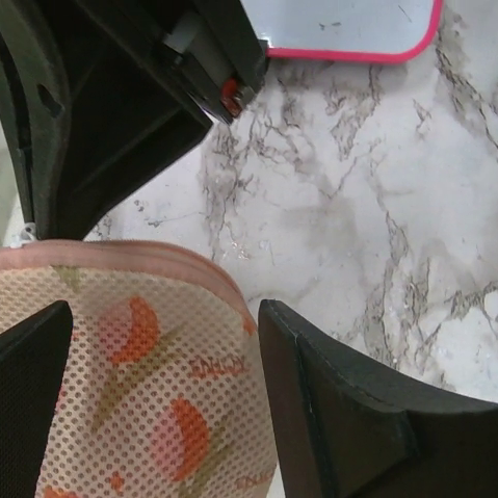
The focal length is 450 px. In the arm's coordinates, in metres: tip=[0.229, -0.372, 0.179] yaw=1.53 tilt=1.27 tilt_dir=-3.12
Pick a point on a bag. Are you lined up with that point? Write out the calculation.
Bag: pixel (161, 433)
Going straight down, the gripper lands at: (172, 319)
Gap right in the image ≈ -0.007 m
Gap up in the image ≈ -0.038 m
Image right, in the arm's axes = (cos(yaw), sin(yaw)) = (cos(1.53), sin(1.53)) = (0.041, 0.999)
Image up, in the arm's axes = (-sin(yaw), cos(yaw)) = (-0.999, 0.041)
Move = gap right × image right + gap up × image up = -0.007 × (0.041, 0.999) + (-0.038) × (-0.999, 0.041) = (0.038, -0.009) m
Goal = tip + move = (0.229, -0.372) + (0.038, -0.009) = (0.267, -0.381) m
Distance to move = √(0.038² + (-0.009)²) = 0.039 m
Lined up (within 0.02 m)? 0.039 ≥ 0.02, so no
